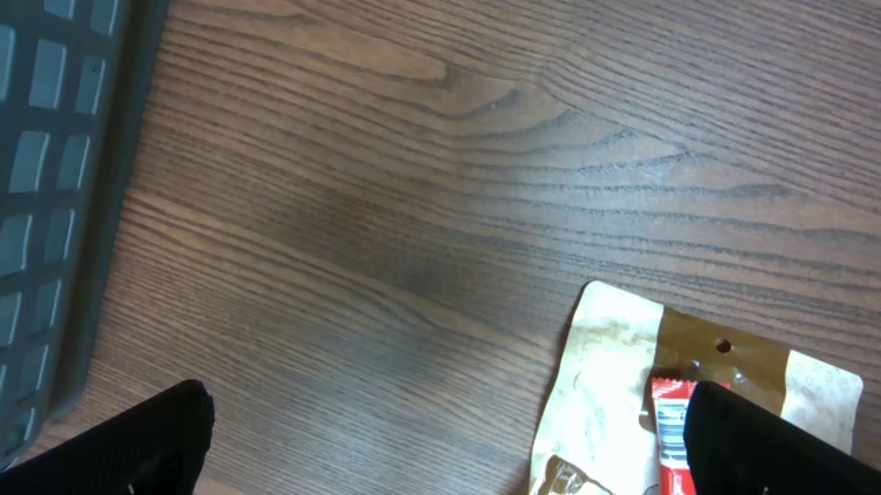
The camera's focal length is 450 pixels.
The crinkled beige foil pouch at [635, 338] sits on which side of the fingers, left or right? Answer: Right
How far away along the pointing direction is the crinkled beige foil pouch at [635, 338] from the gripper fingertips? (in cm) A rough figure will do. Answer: 13 centimetres
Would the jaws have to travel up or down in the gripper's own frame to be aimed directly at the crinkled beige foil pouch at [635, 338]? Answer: Down
